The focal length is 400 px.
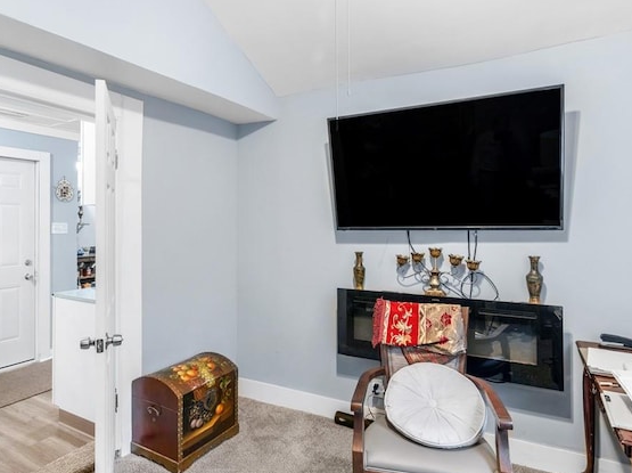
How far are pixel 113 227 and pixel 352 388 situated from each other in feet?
6.25

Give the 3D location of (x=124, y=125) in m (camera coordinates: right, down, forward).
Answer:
(-1.16, -0.67, 2.39)

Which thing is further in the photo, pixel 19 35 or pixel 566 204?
pixel 566 204

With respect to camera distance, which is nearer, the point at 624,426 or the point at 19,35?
the point at 624,426

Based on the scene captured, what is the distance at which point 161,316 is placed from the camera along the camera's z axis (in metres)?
2.66

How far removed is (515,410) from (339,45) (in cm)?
243

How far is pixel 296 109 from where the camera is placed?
301 centimetres

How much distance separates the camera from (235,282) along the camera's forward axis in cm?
331

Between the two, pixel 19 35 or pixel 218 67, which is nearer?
pixel 19 35

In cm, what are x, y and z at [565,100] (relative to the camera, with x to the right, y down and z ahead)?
(136, -74, 224)

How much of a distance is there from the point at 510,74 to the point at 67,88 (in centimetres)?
245

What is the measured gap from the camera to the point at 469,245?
2.51m

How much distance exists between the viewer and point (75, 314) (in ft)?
8.59

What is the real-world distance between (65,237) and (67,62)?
2.92 metres

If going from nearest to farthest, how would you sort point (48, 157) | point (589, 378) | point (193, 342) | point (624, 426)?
point (624, 426), point (589, 378), point (193, 342), point (48, 157)

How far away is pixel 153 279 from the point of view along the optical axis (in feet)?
8.49

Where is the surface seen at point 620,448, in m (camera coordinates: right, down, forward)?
(1.57, 1.09, 2.18)

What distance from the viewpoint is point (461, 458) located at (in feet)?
5.69

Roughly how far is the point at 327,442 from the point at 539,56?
2.62 metres

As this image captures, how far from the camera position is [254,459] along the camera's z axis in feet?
7.91

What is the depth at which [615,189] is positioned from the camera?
215 cm

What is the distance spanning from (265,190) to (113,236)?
52.6 inches

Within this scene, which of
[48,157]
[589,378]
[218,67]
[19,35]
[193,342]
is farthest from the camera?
[48,157]
